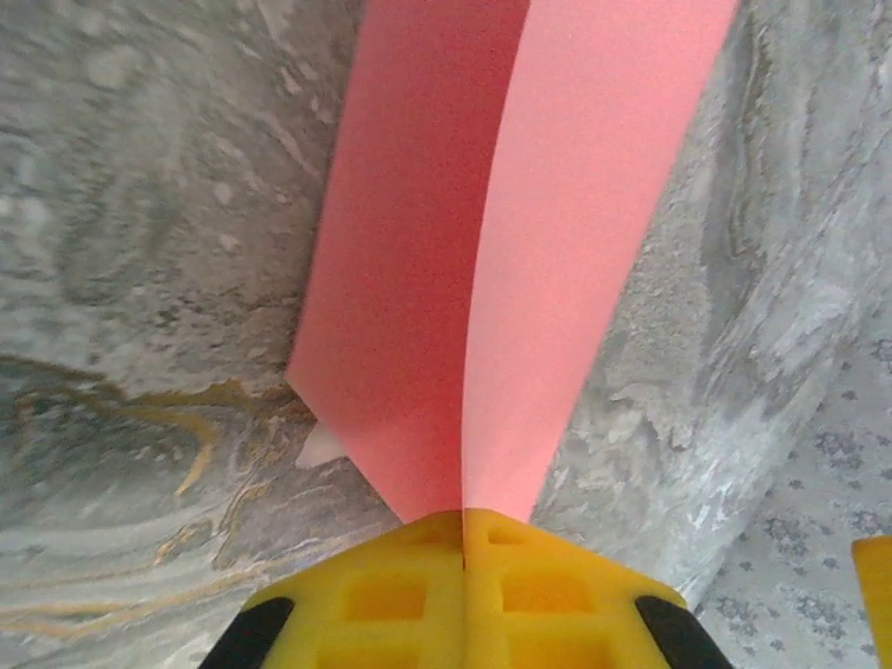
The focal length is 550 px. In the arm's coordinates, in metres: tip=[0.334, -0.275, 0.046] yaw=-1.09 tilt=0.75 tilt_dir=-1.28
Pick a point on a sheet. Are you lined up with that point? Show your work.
Sheet: pixel (516, 251)
Spot straight below the gripper: (404, 489)
Gap right in the image ≈ 0.039 m
Gap up in the image ≈ 0.034 m
Image right, in the arm's axes = (cos(yaw), sin(yaw)) = (cos(-1.09), sin(-1.09)) = (0.462, -0.887)
Image up, in the arm's axes = (-sin(yaw), cos(yaw)) = (0.887, 0.462)
Move = gap right × image right + gap up × image up = 0.039 × (0.462, -0.887) + 0.034 × (0.887, 0.462) = (0.048, -0.019) m
Goal = tip + move = (0.334, -0.275) + (0.048, -0.019) = (0.382, -0.294) m
Distance to move = √(0.048² + (-0.019)²) = 0.052 m
Lined up (within 0.02 m)? 0.052 ≥ 0.02, so no
